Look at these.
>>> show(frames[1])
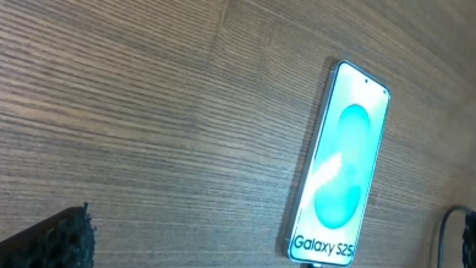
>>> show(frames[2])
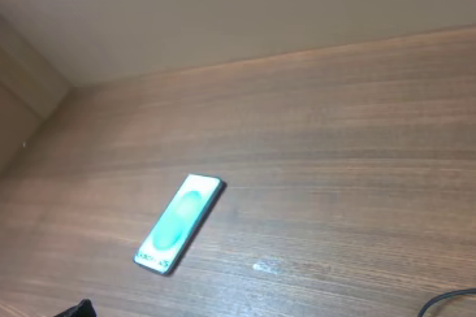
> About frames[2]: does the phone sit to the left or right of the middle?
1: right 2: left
2
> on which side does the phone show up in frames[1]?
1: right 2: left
1
